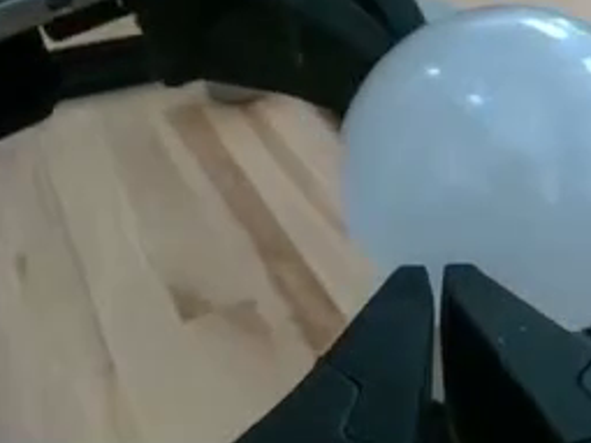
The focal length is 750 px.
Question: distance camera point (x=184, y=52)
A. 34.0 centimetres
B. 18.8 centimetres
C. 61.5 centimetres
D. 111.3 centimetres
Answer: B. 18.8 centimetres

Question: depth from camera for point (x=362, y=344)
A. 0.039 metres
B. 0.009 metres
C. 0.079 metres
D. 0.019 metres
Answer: C. 0.079 metres

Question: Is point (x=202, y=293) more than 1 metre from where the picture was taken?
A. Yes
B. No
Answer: B. No

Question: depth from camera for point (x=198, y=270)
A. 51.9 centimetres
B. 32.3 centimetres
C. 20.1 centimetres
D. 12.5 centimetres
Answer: A. 51.9 centimetres

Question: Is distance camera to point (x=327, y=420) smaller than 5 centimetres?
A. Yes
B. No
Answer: B. No

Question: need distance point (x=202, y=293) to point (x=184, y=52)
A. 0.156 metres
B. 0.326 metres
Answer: B. 0.326 metres

